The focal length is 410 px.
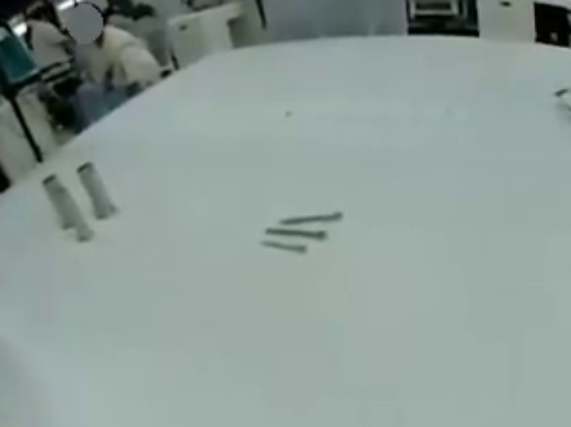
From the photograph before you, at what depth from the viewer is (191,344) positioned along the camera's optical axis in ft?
0.839

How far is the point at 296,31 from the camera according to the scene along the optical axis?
111.8cm

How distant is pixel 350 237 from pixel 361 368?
4.90 inches

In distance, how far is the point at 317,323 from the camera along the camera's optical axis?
0.254m

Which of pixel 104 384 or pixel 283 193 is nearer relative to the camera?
pixel 104 384

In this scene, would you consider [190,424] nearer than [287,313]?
Yes

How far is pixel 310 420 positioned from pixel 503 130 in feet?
1.348

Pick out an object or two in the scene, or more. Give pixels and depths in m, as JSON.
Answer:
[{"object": "metal pins", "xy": [96, 191], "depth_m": 0.416}, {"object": "cotter pins", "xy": [300, 233], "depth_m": 0.336}]

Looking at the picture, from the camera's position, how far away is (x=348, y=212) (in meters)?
0.350

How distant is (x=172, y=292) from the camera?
0.993ft

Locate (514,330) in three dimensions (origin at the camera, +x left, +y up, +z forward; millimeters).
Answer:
(-146, -67, 218)

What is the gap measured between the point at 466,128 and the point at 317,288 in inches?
12.13

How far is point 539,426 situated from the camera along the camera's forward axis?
163 millimetres

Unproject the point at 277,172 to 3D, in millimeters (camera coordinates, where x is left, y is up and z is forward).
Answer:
(8, 44, 435)

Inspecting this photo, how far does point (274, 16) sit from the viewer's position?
113.6 centimetres

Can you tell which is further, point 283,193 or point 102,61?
point 102,61

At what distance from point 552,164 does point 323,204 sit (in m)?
0.256

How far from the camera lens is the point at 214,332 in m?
0.261
